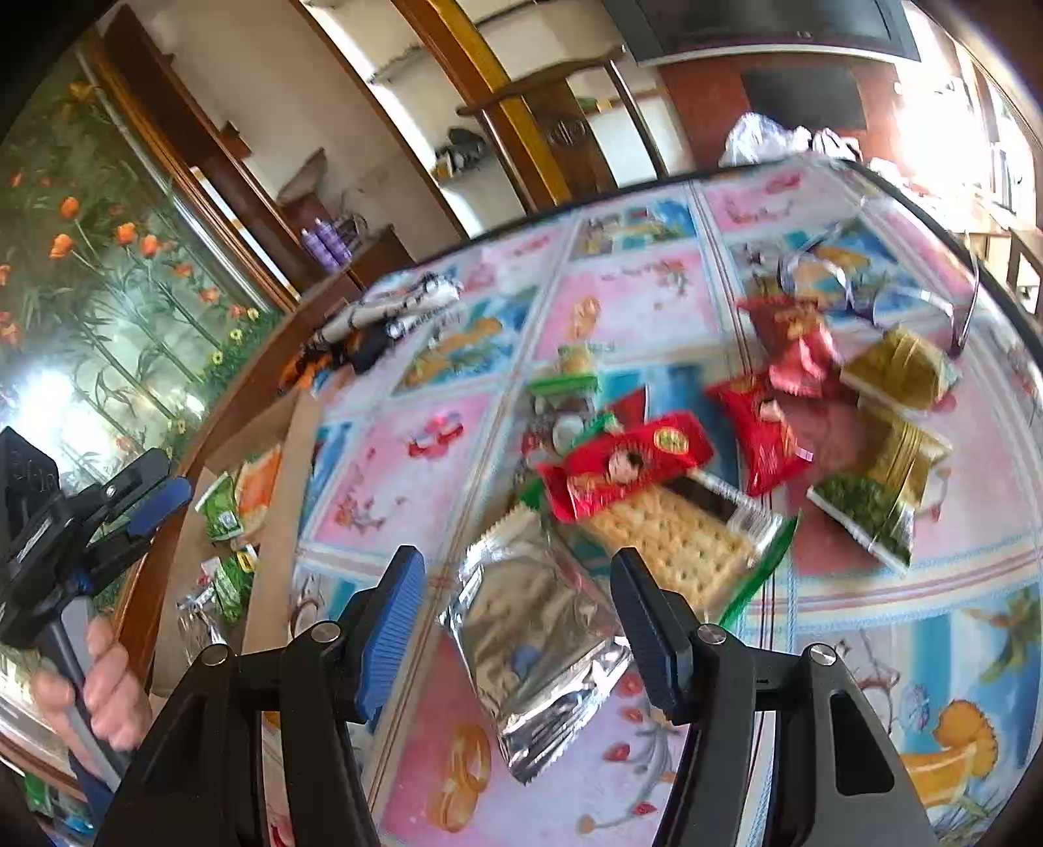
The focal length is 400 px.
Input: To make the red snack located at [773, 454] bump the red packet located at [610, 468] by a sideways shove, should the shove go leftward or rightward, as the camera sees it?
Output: leftward
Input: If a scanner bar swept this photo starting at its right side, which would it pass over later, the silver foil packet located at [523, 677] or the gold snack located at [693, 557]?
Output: the silver foil packet
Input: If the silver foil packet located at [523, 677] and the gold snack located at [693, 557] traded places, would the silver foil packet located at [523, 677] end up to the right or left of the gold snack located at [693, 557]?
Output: right
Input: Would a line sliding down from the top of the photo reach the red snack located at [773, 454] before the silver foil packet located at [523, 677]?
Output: yes
